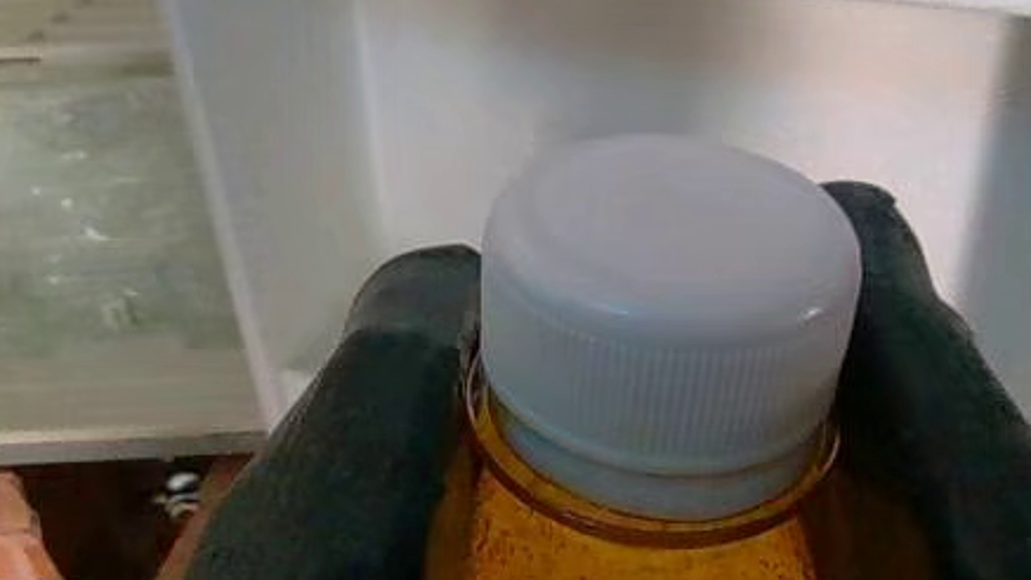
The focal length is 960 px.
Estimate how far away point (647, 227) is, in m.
0.07
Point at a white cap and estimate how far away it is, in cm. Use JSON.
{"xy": [668, 293], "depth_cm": 6.3}
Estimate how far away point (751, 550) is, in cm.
7.2
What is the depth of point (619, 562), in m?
0.07
